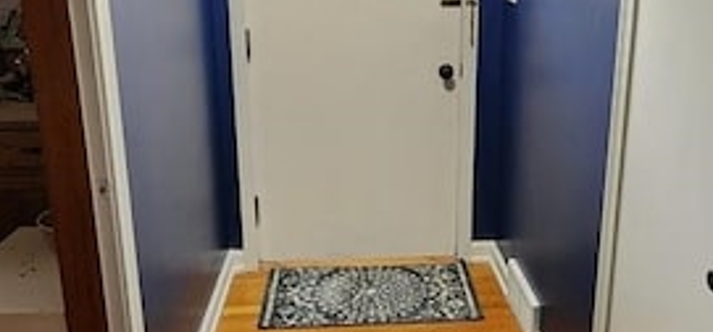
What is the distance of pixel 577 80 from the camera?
1.92 m

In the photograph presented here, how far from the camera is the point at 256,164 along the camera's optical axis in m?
2.97

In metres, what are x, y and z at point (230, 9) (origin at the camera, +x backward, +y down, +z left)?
(-2.73, -0.63, 0.49)

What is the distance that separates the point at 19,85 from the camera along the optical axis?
8.90 feet

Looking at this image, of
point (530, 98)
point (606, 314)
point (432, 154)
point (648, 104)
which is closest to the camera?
point (648, 104)

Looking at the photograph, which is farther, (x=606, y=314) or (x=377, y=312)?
(x=377, y=312)

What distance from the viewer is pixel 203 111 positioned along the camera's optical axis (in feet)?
8.66

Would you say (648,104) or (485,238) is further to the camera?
(485,238)

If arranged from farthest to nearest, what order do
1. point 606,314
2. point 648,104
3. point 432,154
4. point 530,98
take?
1. point 432,154
2. point 530,98
3. point 606,314
4. point 648,104

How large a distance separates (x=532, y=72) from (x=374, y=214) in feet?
3.37

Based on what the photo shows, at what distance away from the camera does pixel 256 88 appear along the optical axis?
2851mm

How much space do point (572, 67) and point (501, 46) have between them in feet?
2.87

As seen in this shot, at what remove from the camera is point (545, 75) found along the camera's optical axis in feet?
7.37

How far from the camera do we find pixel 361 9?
108 inches

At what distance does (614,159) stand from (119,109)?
3.87 feet

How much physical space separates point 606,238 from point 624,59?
1.54ft

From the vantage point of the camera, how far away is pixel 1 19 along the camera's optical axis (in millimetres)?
2890

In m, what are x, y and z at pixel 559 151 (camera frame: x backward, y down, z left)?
(-2.14, -0.05, -0.66)

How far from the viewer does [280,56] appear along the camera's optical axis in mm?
2811

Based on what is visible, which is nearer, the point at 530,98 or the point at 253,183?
the point at 530,98

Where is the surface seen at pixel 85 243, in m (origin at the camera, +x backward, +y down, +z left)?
(-1.63, 0.17, 0.60)

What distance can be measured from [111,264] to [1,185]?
1.16 meters

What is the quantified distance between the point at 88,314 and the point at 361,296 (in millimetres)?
1349
